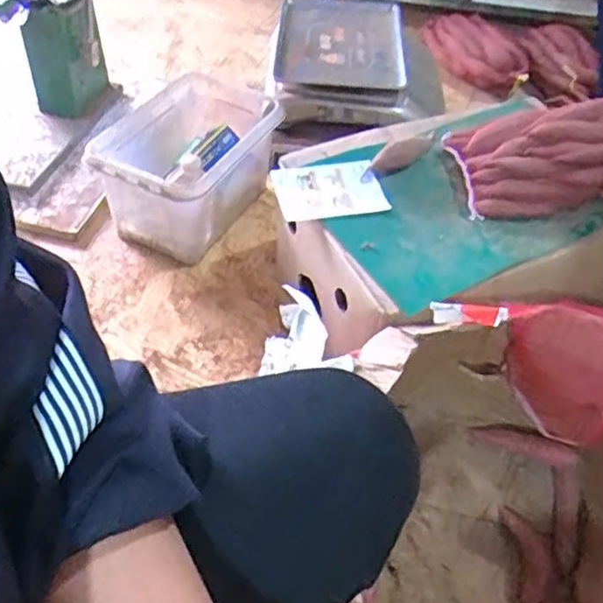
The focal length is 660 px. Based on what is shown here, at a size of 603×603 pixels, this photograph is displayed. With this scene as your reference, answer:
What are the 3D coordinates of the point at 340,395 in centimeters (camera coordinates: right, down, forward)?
(2.4, 5.8, 40.3)

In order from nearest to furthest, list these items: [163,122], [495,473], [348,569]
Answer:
[348,569] → [495,473] → [163,122]

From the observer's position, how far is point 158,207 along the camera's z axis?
0.963 metres

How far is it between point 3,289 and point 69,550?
125 mm

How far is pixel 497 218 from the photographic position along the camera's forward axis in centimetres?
80.9

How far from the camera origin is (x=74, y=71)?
1.065m

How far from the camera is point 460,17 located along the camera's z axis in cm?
106.6

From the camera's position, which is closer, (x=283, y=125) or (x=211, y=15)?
(x=283, y=125)

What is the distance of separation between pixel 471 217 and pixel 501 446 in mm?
287

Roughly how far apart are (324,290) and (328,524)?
48.8 cm

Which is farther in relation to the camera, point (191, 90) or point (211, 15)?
point (211, 15)

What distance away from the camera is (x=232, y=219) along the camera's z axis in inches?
41.09

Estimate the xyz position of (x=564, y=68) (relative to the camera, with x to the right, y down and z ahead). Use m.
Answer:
(0.404, -0.358, 1.009)

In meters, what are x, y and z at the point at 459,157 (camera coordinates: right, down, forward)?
(0.203, -0.184, 0.840)

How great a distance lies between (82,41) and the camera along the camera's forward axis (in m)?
1.047

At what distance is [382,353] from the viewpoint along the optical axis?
70.8 centimetres

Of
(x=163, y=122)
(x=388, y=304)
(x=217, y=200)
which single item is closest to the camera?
(x=388, y=304)

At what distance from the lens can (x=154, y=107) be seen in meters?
1.063

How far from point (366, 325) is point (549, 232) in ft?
0.812

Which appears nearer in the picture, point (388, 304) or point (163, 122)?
point (388, 304)

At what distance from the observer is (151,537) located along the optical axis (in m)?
0.326

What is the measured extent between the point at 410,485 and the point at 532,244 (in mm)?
481

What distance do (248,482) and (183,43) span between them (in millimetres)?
1096
